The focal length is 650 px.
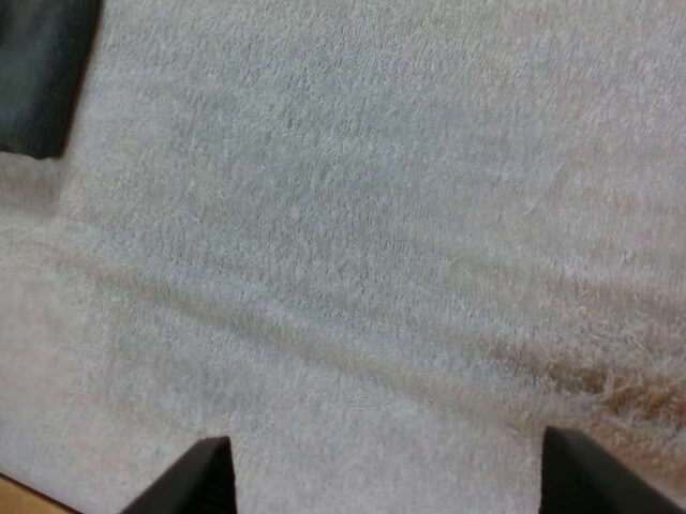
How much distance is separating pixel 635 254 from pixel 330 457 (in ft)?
0.618

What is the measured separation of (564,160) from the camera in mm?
328

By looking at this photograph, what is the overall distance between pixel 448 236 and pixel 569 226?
6.1 centimetres

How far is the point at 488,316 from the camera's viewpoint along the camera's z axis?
0.333 m

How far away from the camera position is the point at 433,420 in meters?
0.338

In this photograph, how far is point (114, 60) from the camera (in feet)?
1.491

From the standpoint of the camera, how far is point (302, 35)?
39.7 centimetres

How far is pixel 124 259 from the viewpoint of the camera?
0.429 metres

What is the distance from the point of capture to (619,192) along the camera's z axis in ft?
1.037

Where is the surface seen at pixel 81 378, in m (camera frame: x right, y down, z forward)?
(-0.175, 0.073, 0.429)

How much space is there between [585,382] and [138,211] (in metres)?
0.291

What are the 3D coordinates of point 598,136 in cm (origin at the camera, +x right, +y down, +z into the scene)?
(12.2, -6.4, 32.3)

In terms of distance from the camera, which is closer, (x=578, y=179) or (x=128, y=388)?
(x=578, y=179)

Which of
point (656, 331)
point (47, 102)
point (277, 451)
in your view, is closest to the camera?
point (656, 331)

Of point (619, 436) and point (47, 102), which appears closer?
point (619, 436)

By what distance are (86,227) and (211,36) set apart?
0.499 feet

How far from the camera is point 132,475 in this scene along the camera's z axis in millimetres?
405

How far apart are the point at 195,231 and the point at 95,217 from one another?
0.082 m

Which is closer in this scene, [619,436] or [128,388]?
[619,436]

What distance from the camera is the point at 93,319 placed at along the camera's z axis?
0.432 metres

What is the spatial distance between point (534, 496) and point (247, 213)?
0.733 feet

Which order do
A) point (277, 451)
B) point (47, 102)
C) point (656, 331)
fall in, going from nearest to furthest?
point (656, 331) → point (277, 451) → point (47, 102)

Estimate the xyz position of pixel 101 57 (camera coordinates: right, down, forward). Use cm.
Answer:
(-17.4, -14.7, 45.9)
